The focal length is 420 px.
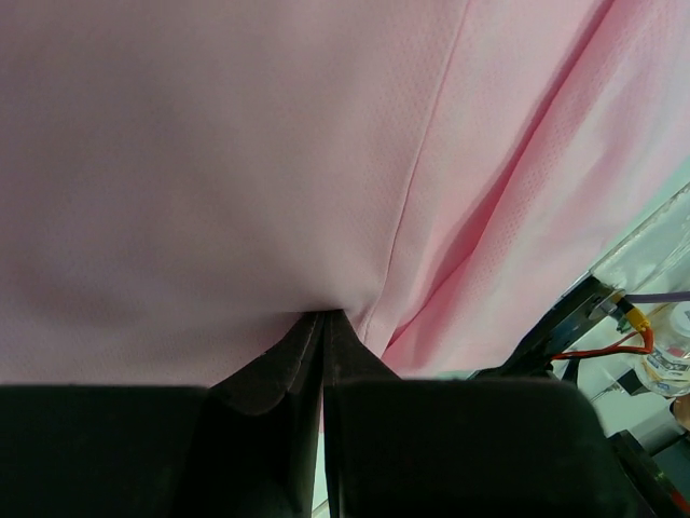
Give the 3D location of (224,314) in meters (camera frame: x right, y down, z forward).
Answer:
(-0.035, 0.015, 0.127)

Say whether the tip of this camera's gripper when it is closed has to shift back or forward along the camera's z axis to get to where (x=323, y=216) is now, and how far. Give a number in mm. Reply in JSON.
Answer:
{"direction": "back", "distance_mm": 32}

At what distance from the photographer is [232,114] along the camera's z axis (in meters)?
0.087

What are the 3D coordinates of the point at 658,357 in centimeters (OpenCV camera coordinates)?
(32.0, 9.3, 41.9)

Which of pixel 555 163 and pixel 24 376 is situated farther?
pixel 555 163

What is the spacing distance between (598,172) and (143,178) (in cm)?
16.3

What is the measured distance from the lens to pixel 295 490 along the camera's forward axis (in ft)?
0.233

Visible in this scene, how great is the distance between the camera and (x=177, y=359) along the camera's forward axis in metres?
0.133

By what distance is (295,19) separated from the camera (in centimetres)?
8.0

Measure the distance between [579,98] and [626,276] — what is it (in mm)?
204

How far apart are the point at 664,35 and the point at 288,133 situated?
0.118 meters

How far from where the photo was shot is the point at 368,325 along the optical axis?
0.162 metres

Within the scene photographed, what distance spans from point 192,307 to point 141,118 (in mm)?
56

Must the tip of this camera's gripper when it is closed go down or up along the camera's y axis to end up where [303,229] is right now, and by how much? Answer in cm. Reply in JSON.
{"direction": "up", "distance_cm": 2.7}

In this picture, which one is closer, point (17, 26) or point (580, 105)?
point (17, 26)

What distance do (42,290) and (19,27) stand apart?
57mm

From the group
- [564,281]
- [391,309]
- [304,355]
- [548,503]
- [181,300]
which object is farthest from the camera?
[564,281]

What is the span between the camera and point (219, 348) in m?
0.137

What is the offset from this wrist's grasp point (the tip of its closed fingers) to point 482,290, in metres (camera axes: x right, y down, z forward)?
(0.063, -0.007, 0.021)

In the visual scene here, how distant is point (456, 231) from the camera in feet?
0.508

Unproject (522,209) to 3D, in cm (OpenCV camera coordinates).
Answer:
(6.5, -2.0, 15.0)

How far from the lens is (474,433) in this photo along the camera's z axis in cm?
3.3

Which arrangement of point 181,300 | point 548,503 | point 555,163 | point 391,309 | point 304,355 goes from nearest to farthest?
point 548,503 < point 304,355 < point 181,300 < point 555,163 < point 391,309

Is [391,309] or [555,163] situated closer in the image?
[555,163]

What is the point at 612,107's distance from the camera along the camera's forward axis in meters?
0.138

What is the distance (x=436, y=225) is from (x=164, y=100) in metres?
0.095

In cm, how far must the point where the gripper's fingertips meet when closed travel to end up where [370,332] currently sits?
2.7
